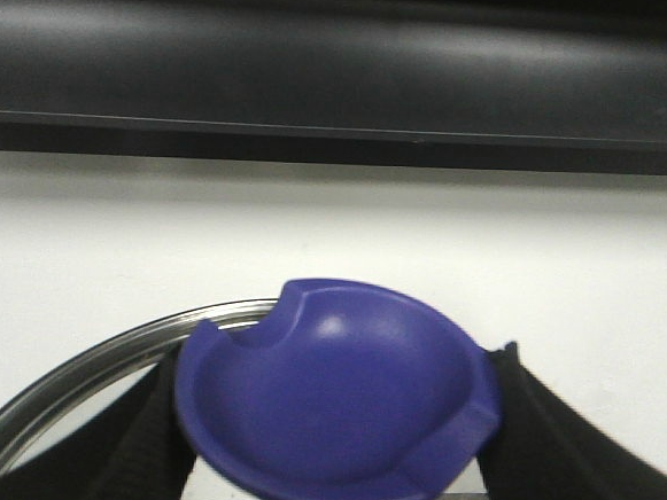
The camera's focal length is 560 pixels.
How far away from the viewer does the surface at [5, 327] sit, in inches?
Maybe 16.3 in.
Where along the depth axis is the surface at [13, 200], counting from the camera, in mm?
It's roughly 386 mm from the lens.
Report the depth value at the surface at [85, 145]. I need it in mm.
The surface at [85, 145] sits about 314 mm away.
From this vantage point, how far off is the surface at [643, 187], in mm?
The surface at [643, 187] sits about 432 mm away.
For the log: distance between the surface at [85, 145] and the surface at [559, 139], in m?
About 0.276 m apart.
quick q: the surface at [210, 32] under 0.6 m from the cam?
Yes.
